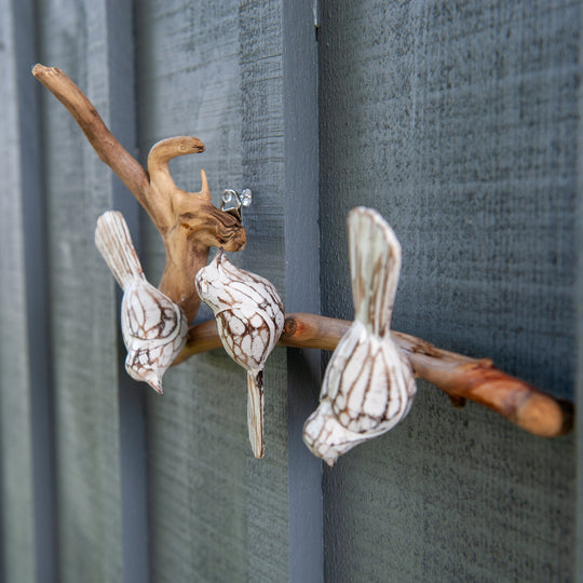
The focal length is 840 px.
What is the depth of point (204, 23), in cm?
50.0
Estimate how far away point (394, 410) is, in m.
0.351
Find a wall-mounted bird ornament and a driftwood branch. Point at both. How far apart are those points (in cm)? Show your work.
Wall-mounted bird ornament: pixel (364, 350), depth ≈ 34.7 cm
Driftwood branch: pixel (300, 328), depth ≈ 40.7 cm
Gap in the image plane ≈ 2.6 cm
Depth gap = 40.7 − 34.7 = 6.0 cm
Distance = √(gap in the image plane² + depth gap²) = √(2.6² + 6.0²) = 6.5 cm
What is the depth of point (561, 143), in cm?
35.3
